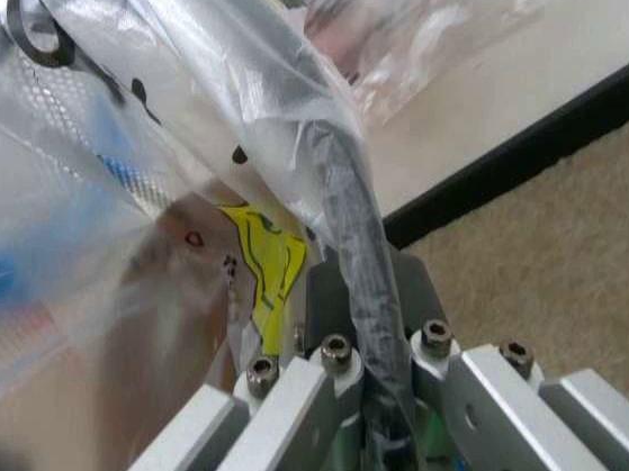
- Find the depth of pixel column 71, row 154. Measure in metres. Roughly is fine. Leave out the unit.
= 0.15
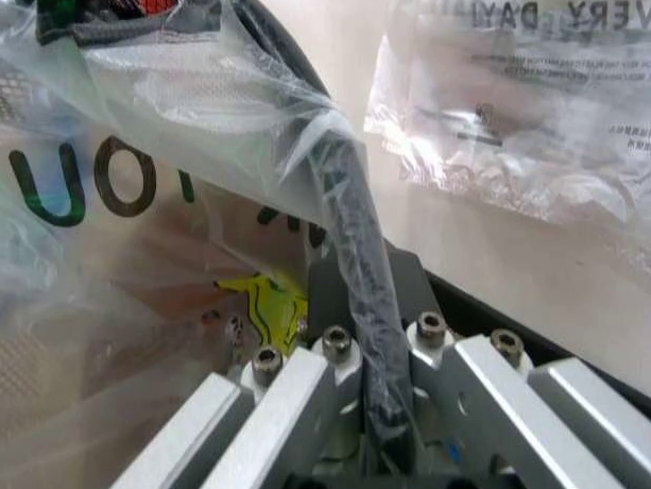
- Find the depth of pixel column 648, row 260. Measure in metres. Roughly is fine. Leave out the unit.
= 0.25
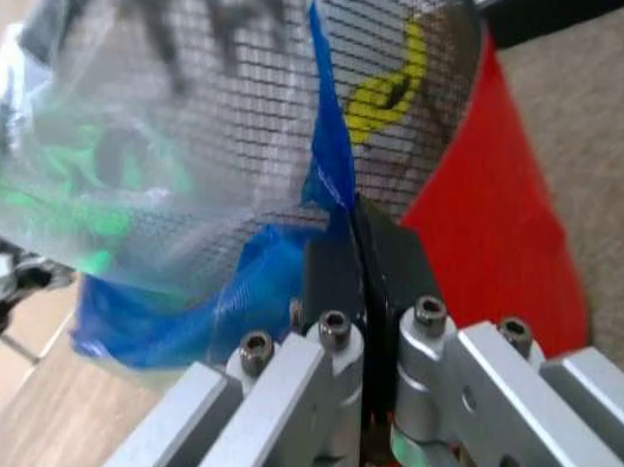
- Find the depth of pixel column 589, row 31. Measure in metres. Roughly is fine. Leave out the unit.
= 0.35
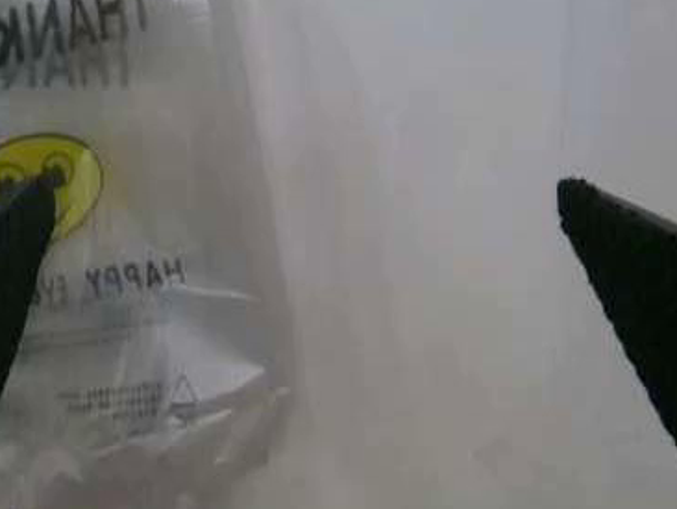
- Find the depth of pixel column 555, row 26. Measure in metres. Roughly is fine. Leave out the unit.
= 0.42
